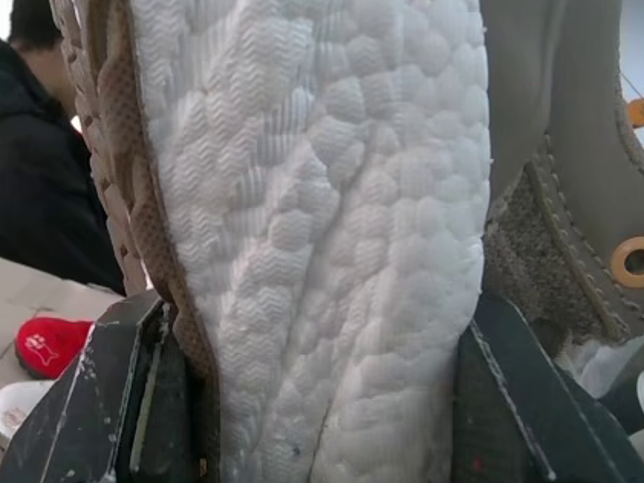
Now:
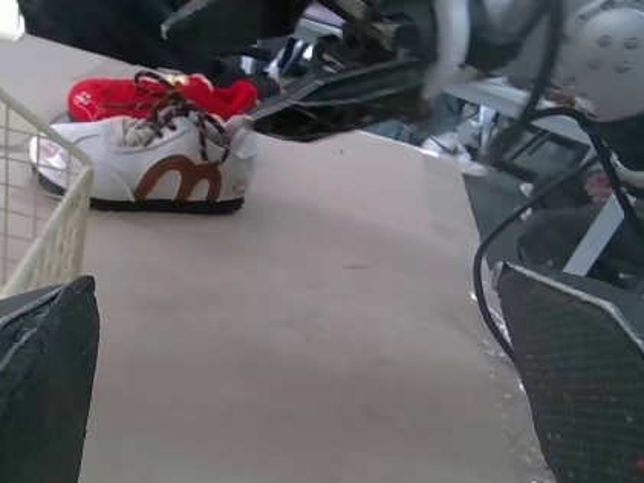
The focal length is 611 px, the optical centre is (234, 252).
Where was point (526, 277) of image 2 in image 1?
on the gripper
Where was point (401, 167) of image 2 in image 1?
hidden
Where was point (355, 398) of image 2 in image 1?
out of view
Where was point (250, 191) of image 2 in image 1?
hidden
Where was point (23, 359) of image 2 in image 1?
on the gripper
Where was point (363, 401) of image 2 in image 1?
out of view
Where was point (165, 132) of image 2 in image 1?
hidden
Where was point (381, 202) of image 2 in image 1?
hidden
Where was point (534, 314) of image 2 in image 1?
on the gripper
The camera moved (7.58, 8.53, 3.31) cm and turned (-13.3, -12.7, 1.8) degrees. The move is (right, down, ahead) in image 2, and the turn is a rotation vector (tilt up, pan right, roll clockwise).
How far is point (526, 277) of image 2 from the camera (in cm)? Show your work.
In image 1: it moves with the camera, so can't triangulate
Estimated depth ~ 9.2 cm
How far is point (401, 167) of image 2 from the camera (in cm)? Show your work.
In image 1: hidden, so can't triangulate
Estimated depth ~ 60.5 cm
